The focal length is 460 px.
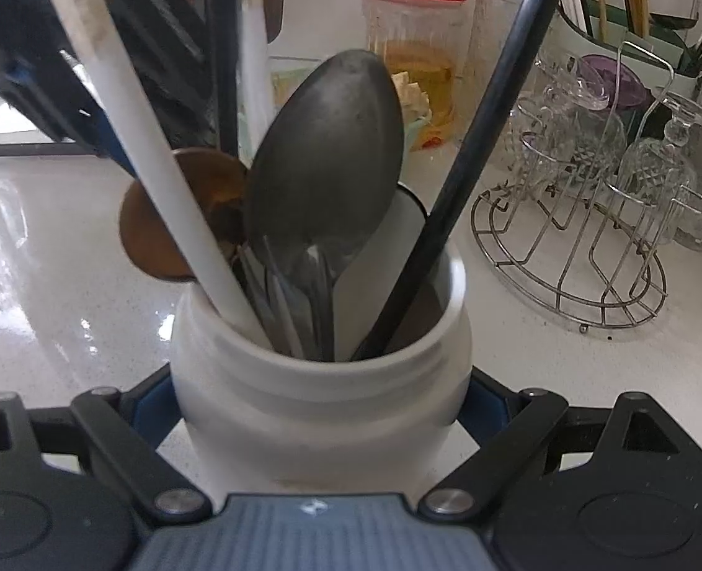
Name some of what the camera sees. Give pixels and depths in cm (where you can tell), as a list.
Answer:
- large metal spoon [328, 167]
- white stick [123, 111]: 6.3 cm
- white jar [319, 421]: 8.6 cm
- wooden spoon [150, 231]
- black chopstick [483, 142]: 8.1 cm

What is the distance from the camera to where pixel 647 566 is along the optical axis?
0.041m

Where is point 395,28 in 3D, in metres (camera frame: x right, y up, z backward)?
(0.043, 0.227, -0.360)

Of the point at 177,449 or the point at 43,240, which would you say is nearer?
the point at 177,449

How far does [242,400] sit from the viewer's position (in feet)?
0.290

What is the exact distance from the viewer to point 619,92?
26.1cm

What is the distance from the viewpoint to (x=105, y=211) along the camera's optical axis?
319 millimetres

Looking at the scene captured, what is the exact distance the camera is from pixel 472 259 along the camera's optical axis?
31.6 cm

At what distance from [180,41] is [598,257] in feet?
1.091

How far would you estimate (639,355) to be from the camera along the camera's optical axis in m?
0.263

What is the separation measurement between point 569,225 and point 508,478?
34.0 centimetres

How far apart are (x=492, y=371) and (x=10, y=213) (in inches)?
15.20

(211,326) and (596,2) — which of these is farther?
(596,2)

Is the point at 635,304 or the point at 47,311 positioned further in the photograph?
the point at 635,304

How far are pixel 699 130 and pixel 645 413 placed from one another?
0.304 meters

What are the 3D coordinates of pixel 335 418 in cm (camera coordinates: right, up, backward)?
(-0.3, -2.6, -8.6)

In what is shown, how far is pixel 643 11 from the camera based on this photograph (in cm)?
30.9

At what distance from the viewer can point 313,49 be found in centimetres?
45.7
